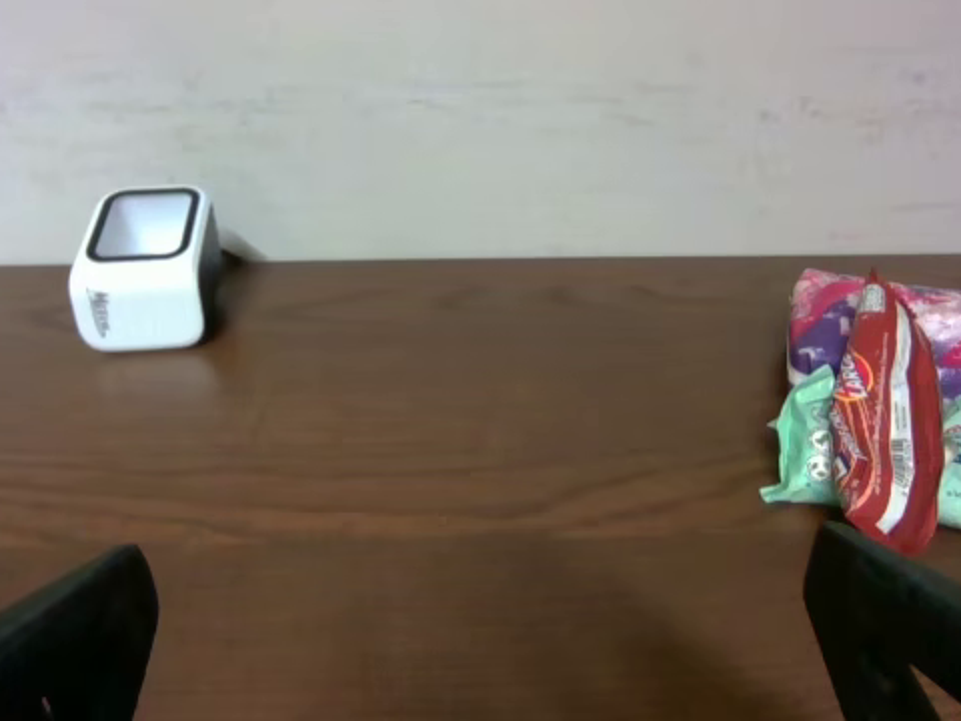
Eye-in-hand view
the white barcode scanner @ x=147, y=261 left or right of hand ... left
left/right shift for the red wrapper @ x=885, y=403 ... right 20 centimetres
